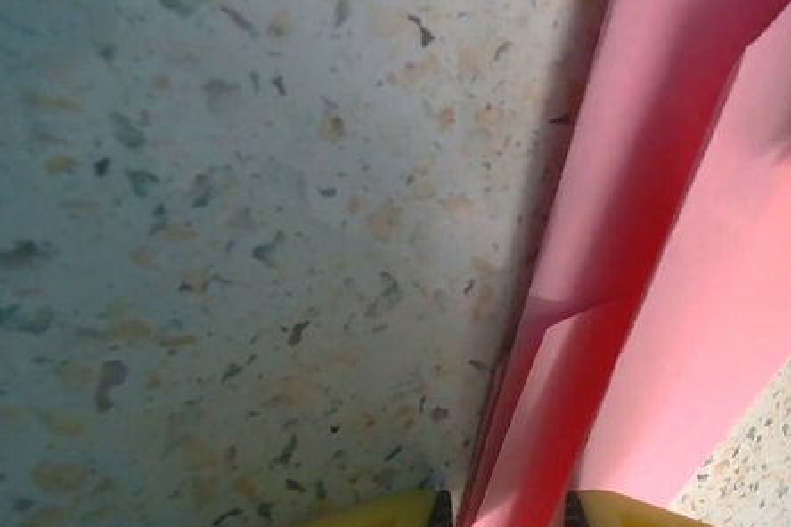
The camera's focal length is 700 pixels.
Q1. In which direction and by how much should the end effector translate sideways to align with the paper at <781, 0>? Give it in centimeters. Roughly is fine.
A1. Roughly 4 centimeters to the right.

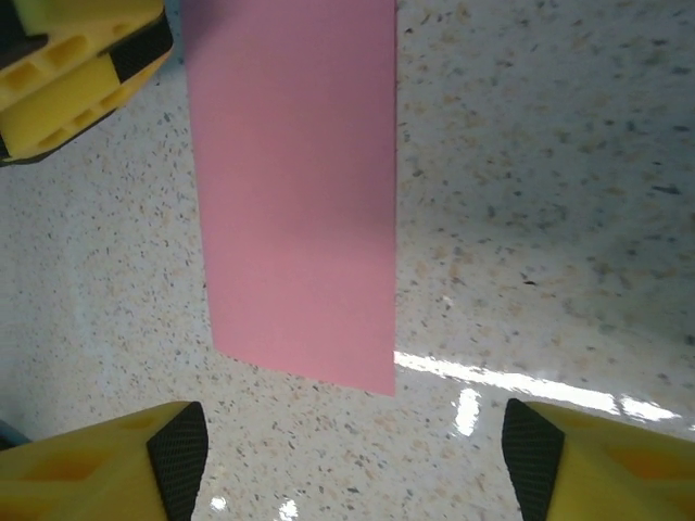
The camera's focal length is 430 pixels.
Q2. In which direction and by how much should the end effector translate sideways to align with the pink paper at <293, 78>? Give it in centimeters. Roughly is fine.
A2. Roughly 2 centimeters to the left.

